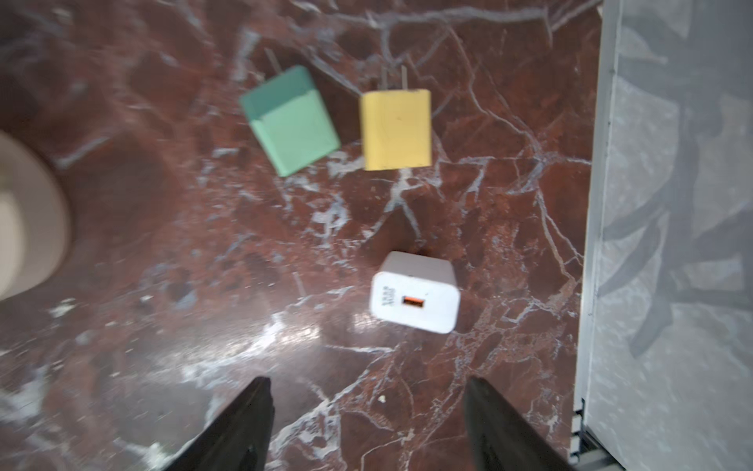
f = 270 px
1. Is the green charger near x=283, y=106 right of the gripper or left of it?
left
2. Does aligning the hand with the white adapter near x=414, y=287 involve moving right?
yes
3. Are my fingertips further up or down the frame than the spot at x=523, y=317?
down
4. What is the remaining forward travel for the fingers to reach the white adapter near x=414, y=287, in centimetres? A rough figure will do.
approximately 6 centimetres
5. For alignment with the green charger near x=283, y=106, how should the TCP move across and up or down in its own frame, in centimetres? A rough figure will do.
left 5 centimetres, then up 8 centimetres
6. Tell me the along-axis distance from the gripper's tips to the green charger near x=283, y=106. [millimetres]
approximately 99 millimetres
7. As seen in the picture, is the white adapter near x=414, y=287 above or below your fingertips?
above
